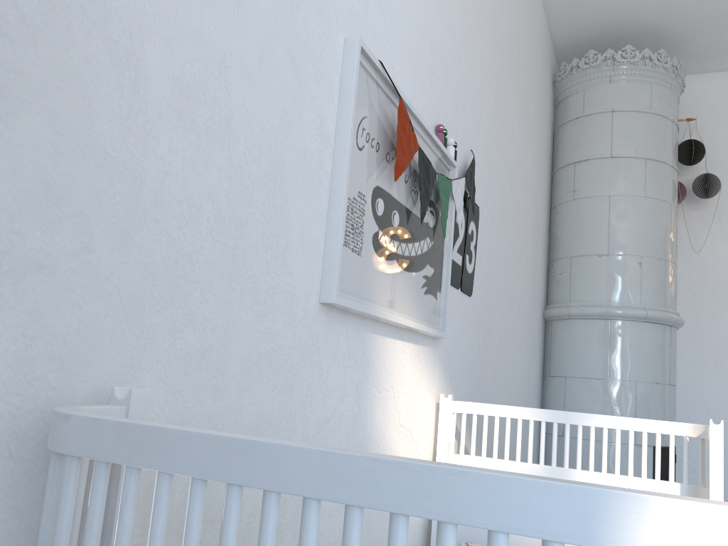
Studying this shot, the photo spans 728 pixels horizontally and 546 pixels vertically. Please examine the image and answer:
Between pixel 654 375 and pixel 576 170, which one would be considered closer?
pixel 654 375

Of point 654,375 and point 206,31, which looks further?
point 654,375

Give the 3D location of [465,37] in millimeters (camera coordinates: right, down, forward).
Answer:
(312, -741, 1940)

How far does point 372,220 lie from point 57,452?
81 centimetres

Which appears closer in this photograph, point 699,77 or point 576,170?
point 576,170

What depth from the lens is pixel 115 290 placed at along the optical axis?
66cm

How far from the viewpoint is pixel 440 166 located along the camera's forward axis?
1.64 meters

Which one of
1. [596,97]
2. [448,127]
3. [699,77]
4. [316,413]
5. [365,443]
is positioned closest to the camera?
[316,413]

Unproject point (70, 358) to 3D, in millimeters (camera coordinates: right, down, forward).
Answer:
(-284, 78, 610)

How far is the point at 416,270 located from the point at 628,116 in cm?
257

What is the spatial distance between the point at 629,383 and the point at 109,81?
10.4 ft

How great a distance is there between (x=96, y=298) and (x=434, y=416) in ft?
4.02

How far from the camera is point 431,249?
5.19 feet

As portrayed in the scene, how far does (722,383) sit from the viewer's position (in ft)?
12.0

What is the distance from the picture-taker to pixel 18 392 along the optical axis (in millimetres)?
559

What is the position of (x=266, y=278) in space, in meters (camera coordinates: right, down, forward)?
(-0.14, 0.00, 0.93)

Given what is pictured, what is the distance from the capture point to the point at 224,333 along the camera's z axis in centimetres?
84

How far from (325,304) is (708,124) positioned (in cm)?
373

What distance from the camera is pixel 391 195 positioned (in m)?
1.32

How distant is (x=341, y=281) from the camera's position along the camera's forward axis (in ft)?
3.63

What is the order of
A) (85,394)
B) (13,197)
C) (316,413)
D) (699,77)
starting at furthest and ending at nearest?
(699,77) > (316,413) > (85,394) > (13,197)

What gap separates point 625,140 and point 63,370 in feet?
11.3

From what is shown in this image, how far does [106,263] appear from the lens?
25.5 inches
